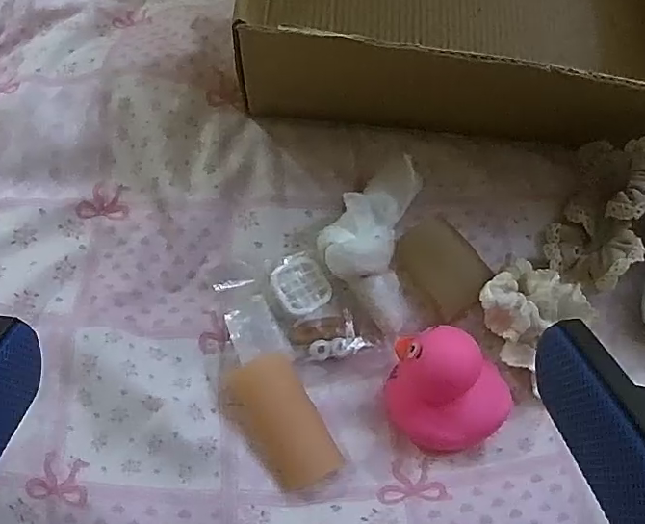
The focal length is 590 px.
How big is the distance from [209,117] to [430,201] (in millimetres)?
116

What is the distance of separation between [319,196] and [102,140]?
0.107 meters

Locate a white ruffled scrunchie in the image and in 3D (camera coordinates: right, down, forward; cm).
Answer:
(531,311), at (8.3, 2.2, 22.8)

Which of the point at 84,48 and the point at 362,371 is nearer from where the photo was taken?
the point at 362,371

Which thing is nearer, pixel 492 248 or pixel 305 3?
pixel 492 248

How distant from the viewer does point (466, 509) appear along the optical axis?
0.205m

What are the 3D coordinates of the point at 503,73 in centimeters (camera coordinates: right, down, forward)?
(7.1, -7.1, 21.6)

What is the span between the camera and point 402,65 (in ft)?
0.718

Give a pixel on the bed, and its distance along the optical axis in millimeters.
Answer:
(122, 30), 297 millimeters

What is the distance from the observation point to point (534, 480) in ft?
0.691

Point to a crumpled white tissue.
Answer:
(373,222)

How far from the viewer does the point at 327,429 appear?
0.226m

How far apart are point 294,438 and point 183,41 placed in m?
0.204

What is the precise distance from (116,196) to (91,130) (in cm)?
3.7

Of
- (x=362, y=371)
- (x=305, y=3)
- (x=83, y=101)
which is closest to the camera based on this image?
(x=362, y=371)

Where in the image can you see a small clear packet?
(310, 306)

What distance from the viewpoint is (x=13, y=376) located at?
98 mm

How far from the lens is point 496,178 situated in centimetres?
28.8

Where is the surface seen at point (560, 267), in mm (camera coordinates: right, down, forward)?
(110, 6, 261)

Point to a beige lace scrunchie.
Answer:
(606, 210)

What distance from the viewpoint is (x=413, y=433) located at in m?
0.216

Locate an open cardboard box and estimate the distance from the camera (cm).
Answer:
[498,79], 22.3 cm

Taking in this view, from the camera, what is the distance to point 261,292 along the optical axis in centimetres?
24.7
